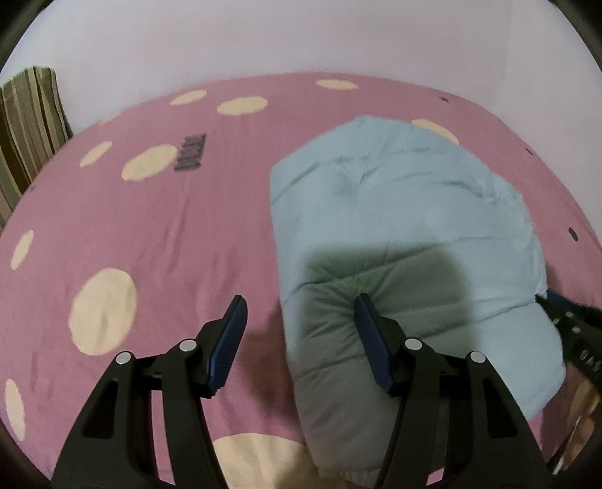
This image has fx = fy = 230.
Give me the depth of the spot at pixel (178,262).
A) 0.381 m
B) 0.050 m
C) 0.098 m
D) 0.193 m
D)
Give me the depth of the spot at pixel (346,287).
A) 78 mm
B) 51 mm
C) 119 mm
C)
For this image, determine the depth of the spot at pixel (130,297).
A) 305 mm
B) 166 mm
B)
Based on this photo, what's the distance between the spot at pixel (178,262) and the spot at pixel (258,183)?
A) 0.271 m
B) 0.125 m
B)
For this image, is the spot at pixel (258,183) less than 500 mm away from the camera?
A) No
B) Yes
B)
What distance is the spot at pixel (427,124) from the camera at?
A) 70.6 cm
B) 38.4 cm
B)
